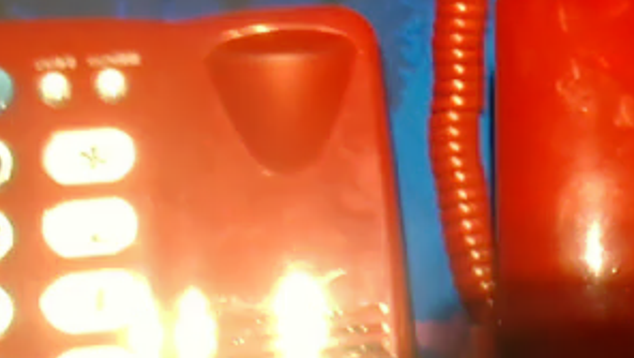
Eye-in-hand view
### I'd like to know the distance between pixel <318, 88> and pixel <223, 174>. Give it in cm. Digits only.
3.5

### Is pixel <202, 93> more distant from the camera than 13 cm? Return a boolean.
true

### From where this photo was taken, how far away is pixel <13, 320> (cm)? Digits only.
26.2

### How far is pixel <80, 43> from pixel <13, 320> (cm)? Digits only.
7.4

